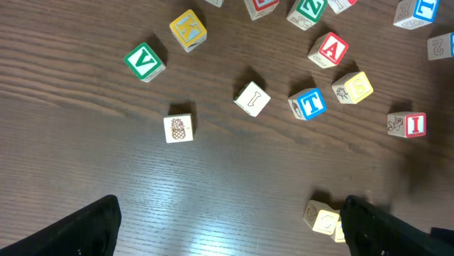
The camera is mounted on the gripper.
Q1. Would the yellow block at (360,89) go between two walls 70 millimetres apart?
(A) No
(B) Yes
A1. B

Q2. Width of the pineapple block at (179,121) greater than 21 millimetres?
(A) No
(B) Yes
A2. B

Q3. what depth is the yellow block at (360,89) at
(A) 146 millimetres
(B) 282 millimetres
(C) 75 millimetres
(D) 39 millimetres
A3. B

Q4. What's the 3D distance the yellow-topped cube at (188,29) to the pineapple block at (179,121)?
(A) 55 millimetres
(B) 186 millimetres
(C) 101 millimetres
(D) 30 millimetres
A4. C

